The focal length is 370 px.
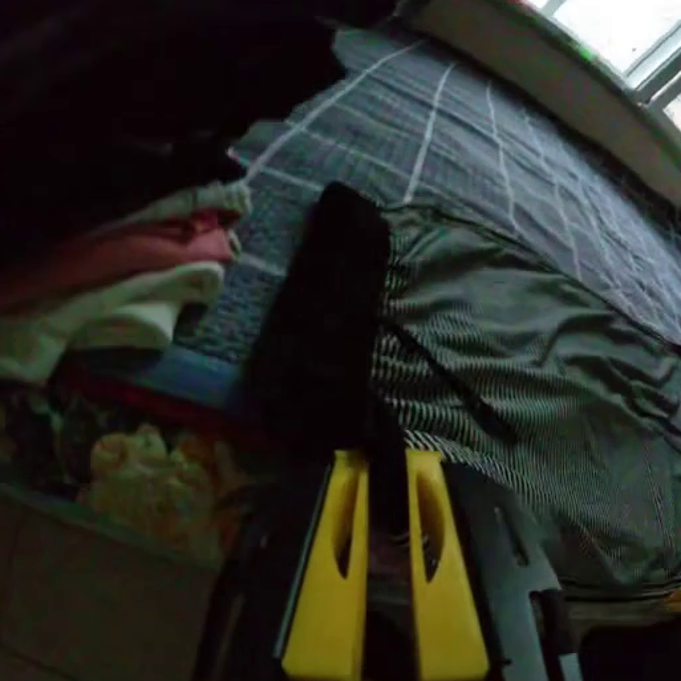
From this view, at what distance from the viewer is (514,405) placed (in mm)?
446

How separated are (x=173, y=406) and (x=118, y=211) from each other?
0.179 m

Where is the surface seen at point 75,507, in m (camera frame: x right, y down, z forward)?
(-0.252, 0.132, 0.277)

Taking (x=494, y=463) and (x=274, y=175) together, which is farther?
(x=274, y=175)

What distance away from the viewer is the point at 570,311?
68.6 centimetres

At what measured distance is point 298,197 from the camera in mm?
538

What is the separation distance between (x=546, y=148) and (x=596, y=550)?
1.720 meters

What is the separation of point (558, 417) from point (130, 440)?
53.2cm

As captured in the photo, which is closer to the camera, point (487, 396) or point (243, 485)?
point (243, 485)

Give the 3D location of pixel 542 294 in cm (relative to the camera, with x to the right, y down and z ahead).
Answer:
(38.4, -10.9, 67.5)

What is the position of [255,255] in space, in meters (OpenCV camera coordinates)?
(-0.099, -0.102, 0.442)

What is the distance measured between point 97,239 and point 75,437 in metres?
0.170

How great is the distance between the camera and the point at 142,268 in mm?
326

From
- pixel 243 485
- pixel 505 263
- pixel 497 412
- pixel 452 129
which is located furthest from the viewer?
pixel 452 129

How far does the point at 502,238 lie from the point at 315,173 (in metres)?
0.374

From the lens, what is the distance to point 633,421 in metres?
0.591

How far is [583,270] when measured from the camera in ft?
2.852

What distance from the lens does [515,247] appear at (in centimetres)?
71.3

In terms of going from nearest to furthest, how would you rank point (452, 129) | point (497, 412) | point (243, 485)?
point (243, 485) < point (497, 412) < point (452, 129)

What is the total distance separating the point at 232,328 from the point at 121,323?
108mm

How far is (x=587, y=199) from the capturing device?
52.68 inches

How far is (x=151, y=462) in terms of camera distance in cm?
29.5

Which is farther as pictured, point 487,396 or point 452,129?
point 452,129
